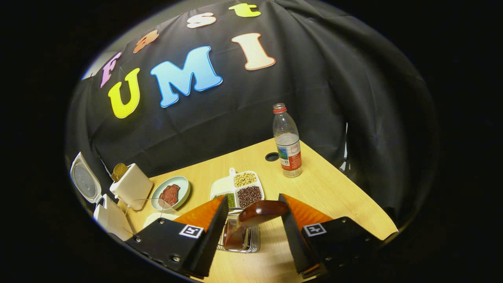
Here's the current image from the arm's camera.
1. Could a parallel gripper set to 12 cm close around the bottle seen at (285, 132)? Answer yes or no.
yes
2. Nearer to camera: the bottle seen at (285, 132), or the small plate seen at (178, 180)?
bottle
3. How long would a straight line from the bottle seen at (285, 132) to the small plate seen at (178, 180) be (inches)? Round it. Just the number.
19
